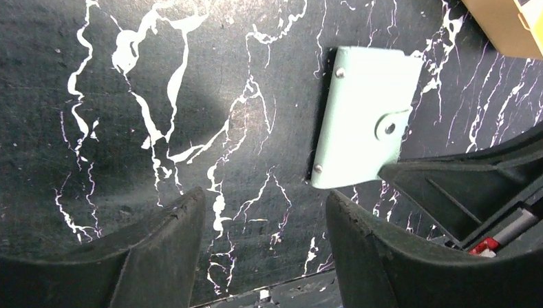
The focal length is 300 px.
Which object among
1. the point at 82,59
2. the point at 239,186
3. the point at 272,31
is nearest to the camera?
the point at 82,59

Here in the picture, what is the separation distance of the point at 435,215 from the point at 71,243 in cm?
25.4

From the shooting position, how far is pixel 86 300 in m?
0.06

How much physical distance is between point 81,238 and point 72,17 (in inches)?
4.64

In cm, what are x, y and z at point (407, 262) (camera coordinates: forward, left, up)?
(6.1, -2.8, -2.2)

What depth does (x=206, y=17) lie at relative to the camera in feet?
0.52

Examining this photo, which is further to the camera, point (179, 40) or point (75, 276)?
point (179, 40)

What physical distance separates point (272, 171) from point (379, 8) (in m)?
0.14

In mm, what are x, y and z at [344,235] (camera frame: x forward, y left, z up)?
(111, -27, -30)

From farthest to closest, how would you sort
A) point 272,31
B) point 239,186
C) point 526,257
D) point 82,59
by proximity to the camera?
point 239,186 > point 272,31 > point 82,59 > point 526,257

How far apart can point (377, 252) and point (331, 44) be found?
0.16 m

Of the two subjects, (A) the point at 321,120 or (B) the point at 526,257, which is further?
(A) the point at 321,120

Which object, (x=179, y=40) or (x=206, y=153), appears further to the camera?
(x=206, y=153)

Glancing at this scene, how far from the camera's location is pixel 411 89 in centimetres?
23.6

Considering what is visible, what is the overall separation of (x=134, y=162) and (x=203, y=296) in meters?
0.13

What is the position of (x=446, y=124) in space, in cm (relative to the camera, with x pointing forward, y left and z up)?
(30.5, -18.0, 3.0)

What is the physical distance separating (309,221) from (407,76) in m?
0.14

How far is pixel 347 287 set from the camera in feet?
0.35

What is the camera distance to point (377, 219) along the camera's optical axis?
9.7 cm

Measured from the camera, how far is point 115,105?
0.15 m

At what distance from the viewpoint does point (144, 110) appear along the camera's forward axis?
16.1cm

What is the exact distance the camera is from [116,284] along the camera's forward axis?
63 millimetres

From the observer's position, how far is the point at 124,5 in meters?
0.14
